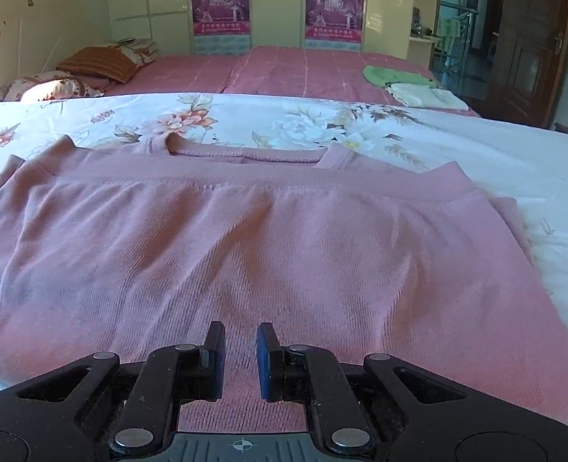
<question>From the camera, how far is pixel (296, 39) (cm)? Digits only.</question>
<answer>224.0</answer>
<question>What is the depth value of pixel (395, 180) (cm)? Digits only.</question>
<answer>33.1</answer>
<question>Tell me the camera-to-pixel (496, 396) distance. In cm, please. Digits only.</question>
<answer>17.4</answer>
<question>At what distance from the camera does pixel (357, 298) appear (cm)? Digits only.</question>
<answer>22.3</answer>
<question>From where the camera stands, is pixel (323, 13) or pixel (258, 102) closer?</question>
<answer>pixel (258, 102)</answer>
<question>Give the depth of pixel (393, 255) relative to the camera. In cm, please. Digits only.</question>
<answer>24.9</answer>
